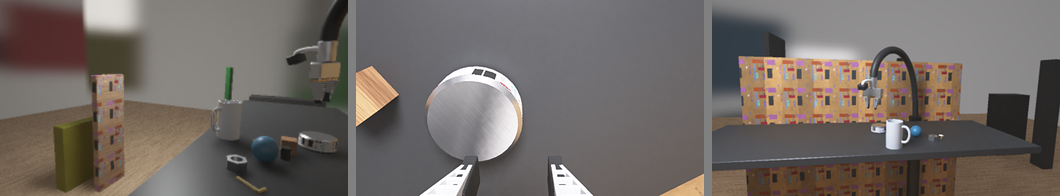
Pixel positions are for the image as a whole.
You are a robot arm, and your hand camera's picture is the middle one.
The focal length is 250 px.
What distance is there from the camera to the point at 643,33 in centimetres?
22.6

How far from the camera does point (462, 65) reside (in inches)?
9.05

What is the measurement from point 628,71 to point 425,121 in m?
0.191

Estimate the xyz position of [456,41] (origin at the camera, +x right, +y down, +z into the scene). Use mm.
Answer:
(-66, -51, 221)

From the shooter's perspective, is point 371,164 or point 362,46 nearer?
point 362,46

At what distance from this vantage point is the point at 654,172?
0.283 meters

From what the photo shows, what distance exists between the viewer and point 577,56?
23.1 cm

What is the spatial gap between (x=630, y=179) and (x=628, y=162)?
0.95 inches

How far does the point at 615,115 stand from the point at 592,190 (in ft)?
0.317

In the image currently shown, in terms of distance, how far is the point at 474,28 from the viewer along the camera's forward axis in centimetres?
21.8

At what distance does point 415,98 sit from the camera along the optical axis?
24.0 cm

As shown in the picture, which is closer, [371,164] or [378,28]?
[378,28]

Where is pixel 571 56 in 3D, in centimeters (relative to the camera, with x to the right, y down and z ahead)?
(3.8, -3.8, 23.1)

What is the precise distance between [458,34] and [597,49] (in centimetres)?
12.6

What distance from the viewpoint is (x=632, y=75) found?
24.0cm

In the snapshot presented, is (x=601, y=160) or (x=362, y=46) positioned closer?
(x=362, y=46)

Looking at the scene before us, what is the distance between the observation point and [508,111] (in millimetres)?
210
